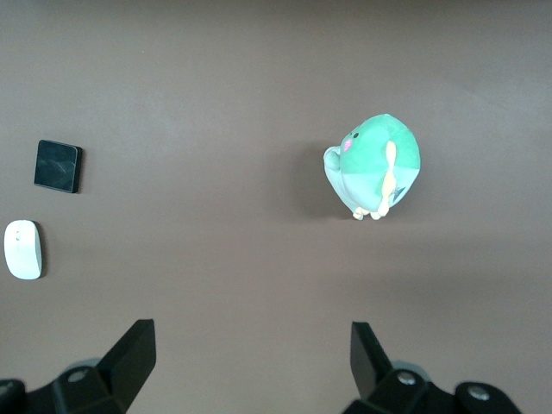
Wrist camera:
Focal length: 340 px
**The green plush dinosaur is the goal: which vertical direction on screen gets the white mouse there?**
Up

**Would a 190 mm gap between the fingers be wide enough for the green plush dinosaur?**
Yes

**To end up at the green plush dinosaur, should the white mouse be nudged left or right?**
Right

